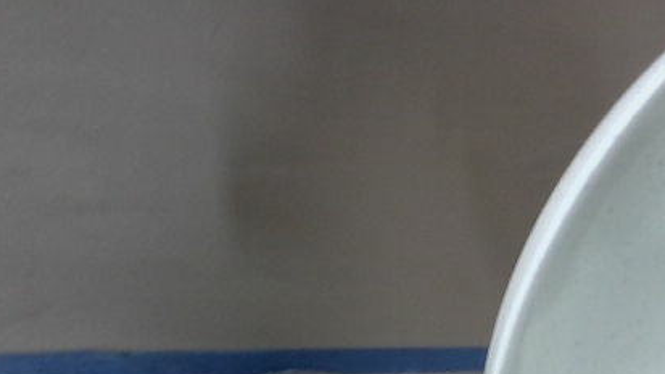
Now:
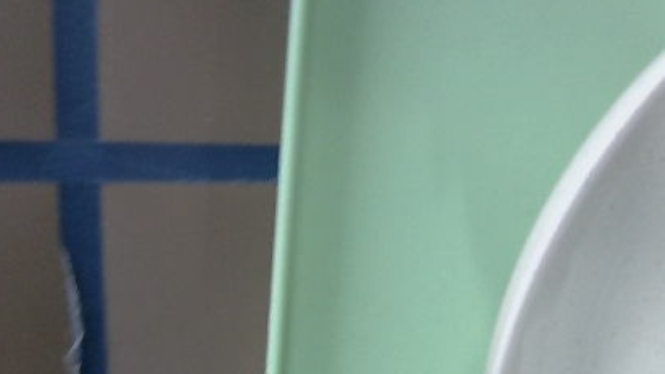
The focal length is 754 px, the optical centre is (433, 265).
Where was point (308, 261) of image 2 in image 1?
out of view
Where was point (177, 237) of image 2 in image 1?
out of view
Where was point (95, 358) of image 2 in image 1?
out of view
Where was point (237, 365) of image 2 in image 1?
out of view
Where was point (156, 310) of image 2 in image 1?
out of view
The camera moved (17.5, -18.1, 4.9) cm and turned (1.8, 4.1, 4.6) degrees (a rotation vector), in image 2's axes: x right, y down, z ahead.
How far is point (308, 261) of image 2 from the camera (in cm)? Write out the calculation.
Same point in image 1: out of view, so can't triangulate
Estimated depth: about 21.2 cm
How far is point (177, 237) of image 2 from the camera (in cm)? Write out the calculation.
Same point in image 1: out of view, so can't triangulate
Estimated depth: about 19.8 cm
